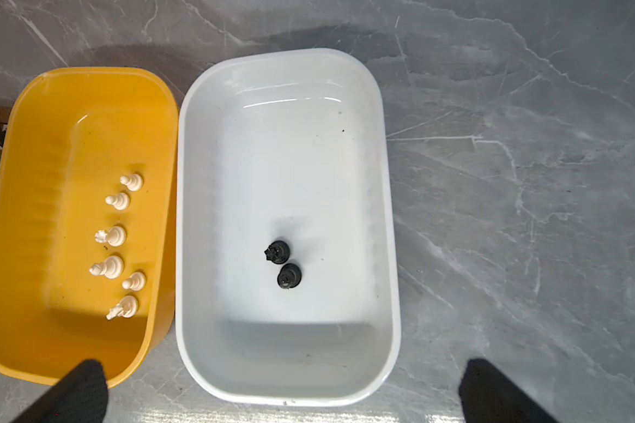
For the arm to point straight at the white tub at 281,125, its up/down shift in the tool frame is 4 centimeters down.
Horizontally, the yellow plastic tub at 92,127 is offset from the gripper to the left.
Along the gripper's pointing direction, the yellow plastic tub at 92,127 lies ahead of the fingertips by 31 centimeters.
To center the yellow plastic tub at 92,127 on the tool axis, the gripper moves 19 centimeters to the left and 5 centimeters down.
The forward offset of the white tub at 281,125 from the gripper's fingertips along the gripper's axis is 27 centimeters.
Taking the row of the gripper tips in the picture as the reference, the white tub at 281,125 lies above it.
